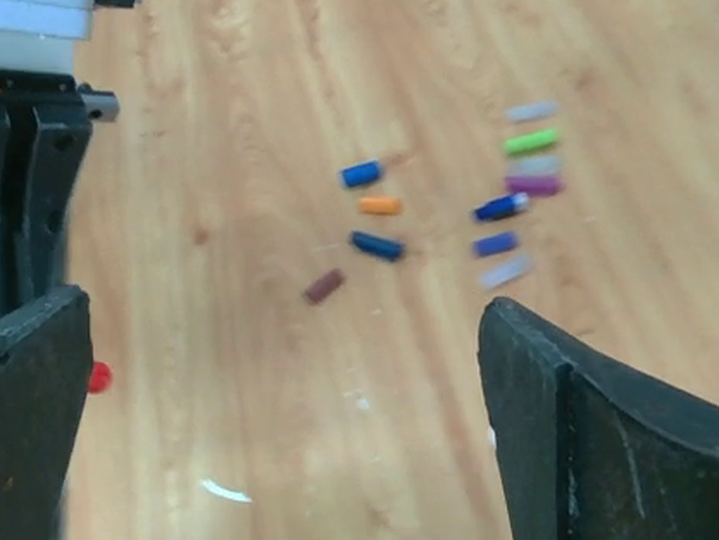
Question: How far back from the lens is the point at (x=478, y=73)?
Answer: about 0.656 meters

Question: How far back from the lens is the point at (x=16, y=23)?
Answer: about 0.214 meters

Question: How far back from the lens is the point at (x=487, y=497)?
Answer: about 0.470 meters

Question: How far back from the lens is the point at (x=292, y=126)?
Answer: about 0.651 meters

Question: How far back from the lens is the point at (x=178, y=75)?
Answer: about 0.709 meters

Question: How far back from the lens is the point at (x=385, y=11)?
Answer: about 0.716 meters

